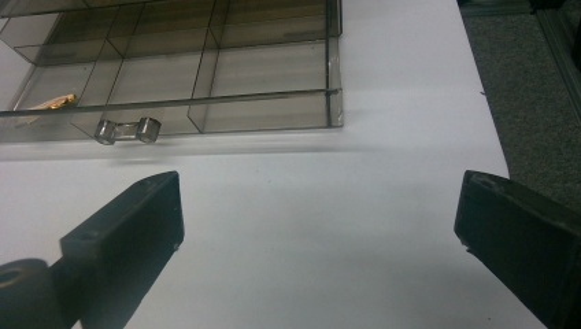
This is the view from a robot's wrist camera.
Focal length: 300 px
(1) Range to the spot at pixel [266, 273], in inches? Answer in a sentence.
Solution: From the viewpoint of this photo, the spot at pixel [266, 273] is 5 inches away.
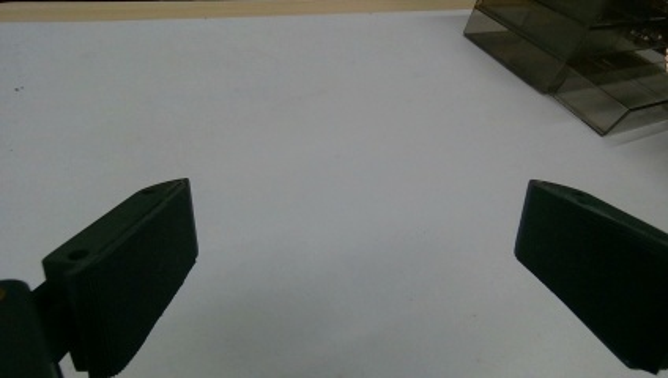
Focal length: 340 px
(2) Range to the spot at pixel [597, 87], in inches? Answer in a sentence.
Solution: From the viewpoint of this photo, the spot at pixel [597, 87] is 15 inches away.
